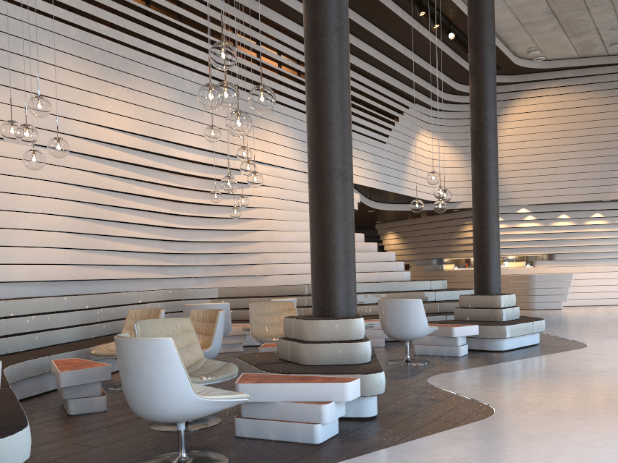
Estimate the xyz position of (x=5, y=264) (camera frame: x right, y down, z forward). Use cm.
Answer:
(-322, 36, 685)

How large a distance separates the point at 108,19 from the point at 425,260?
45.2 feet

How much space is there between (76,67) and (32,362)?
11.3 ft

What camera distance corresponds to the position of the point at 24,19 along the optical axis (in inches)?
273

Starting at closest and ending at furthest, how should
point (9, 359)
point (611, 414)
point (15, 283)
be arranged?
point (611, 414)
point (9, 359)
point (15, 283)

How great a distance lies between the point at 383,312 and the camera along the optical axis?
7285mm

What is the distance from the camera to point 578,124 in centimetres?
1604

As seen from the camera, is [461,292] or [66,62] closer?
[66,62]

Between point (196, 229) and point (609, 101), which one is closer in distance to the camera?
point (196, 229)

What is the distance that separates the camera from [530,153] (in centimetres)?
1638

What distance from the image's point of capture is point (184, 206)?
367 inches

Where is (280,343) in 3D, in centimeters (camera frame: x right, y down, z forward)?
(-24, 94, 531)

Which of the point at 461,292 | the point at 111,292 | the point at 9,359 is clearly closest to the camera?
the point at 9,359

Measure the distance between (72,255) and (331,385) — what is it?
4413mm

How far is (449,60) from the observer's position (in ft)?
47.9

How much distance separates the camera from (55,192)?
710 cm

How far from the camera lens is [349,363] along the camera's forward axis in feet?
15.9

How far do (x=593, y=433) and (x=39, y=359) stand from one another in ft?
15.6

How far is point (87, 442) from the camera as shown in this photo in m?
4.15

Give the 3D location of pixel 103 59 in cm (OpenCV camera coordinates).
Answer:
(-241, -201, 779)

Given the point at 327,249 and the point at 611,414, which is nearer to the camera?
the point at 611,414

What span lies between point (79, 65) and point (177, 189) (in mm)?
2189

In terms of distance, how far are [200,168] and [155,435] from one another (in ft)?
18.1
